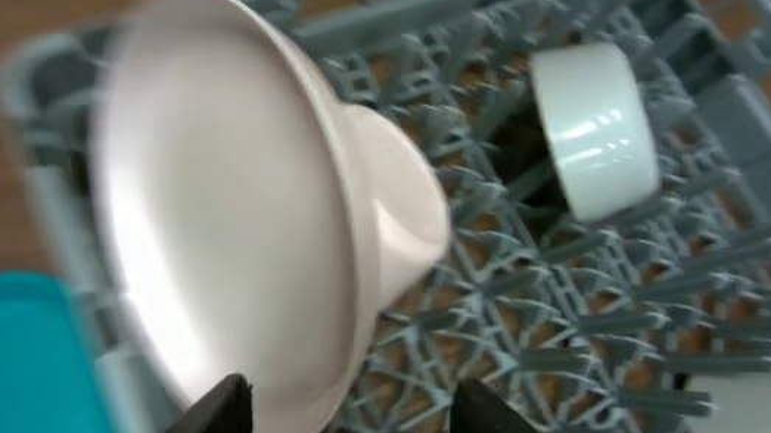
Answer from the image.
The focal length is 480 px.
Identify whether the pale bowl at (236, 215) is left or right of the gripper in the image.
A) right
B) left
B) left
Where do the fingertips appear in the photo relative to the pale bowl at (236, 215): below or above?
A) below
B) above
A) below
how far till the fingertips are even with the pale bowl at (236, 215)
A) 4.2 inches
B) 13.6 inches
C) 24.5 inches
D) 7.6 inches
A) 4.2 inches
